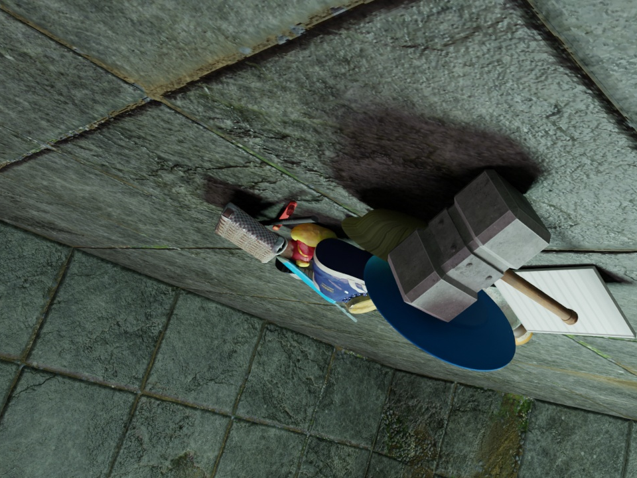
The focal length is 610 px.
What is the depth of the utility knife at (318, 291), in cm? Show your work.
Edges: (279, 256), (355, 322)
True span across the view ≈ 19.8 cm
Apparent span = √((355 − 279)² + (322 − 256)²) = 101 px
Depth = focal length × true span / apparent span = 610 × 19.8 / 101 = 119.6 cm
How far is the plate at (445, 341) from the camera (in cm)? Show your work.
Edges: (368, 294), (515, 342)
True span across the view ≈ 20.2 cm
Apparent span = √((515 − 368)² + (342 − 294)²) = 155 px
Depth = focal length × true span / apparent span = 610 × 20.2 / 155 = 79.5 cm
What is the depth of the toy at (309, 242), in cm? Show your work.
Edges: (296, 264), (330, 230)
True span across the view ≈ 9.1 cm
Apparent span = √((330 − 296)² + (264 − 230)²) = 48 px
Depth = focal length × true span / apparent span = 610 × 9.1 / 48 = 115.6 cm
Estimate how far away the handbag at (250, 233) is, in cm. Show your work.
Edges: (220, 215), (279, 254)
True span across the view ≈ 12.8 cm
Apparent span = √((279 − 220)² + (254 − 215)²) = 71 px
Depth = focal length × true span / apparent span = 610 × 12.8 / 71 = 110.0 cm
